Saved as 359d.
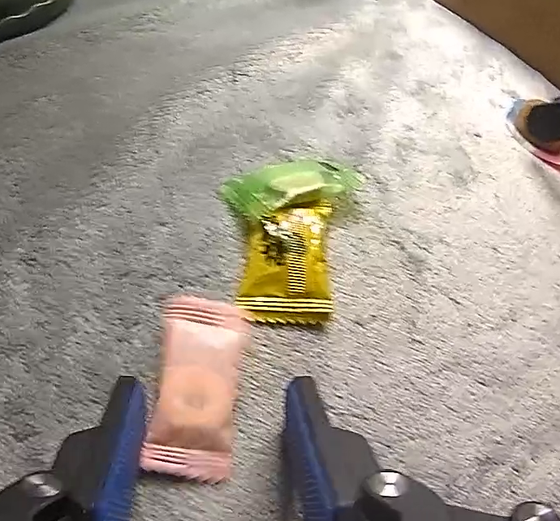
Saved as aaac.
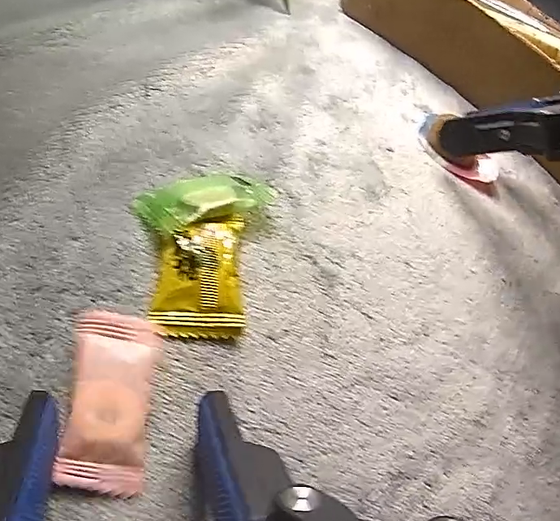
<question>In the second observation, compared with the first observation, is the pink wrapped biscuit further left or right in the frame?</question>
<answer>left</answer>
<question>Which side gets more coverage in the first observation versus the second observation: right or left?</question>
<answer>left</answer>
